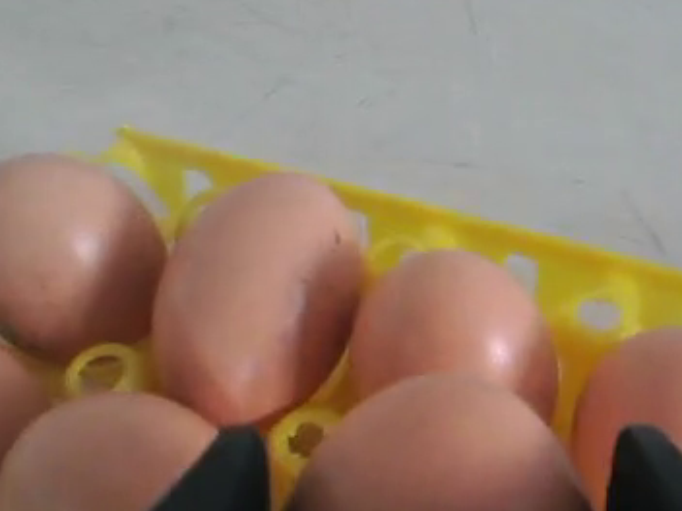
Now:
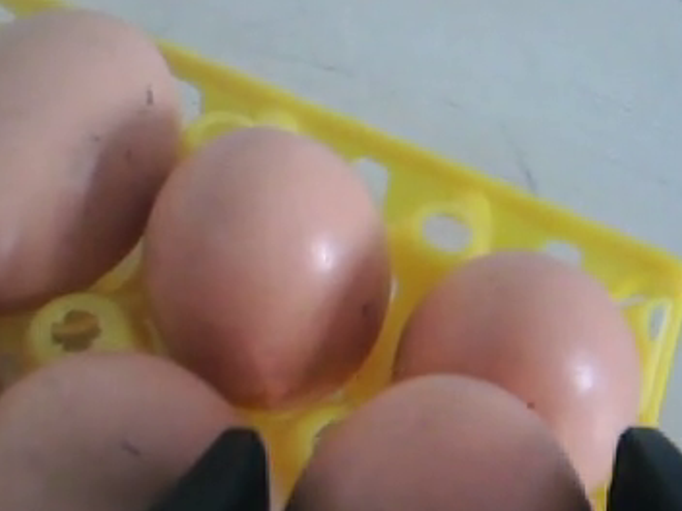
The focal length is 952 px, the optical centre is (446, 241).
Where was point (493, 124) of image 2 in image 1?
[616, 195]
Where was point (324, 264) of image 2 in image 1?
[499, 359]
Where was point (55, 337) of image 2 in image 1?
[292, 448]
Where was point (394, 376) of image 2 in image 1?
[570, 444]
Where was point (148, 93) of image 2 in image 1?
[335, 235]
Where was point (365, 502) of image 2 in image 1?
moved
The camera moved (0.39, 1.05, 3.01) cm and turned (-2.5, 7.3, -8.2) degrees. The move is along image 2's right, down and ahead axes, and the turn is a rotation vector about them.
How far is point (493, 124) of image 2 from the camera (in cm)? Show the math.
Same point in image 1: (616, 195)
Lens distortion: small
Without the rotation = (616, 195) rotated by (2.5, -7.3, 8.2) degrees = (501, 170)
Parallax in y = 170 − 124 = 46 px
Pixels from centre = 170 − 241 = -71 px
Depth = (focal length × move down − pixels from centre × move ahead) ÷ parallax = (952 × 1.05 − (-71) × 3.01) ÷ 46 = (999.6 − (-213.71)) ÷ 46 = 1213.31 ÷ 46 = 26.4 cm
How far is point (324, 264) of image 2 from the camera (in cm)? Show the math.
Same point in image 1: (499, 359)
Lens distortion: small
Without the rotation = (499, 359) rotated by (2.5, -7.3, 8.2) degrees = (364, 315)
Parallax in y = 315 − 264 = 51 px
Pixels from centre = 315 − 241 = 74 px
Depth = (focal length × move down − pixels from centre × move ahead) ÷ parallax = (952 × 1.05 − 74 × 3.01) ÷ 51 = (999.6 − 222.74) ÷ 51 = 776.86 ÷ 51 = 15.2 cm
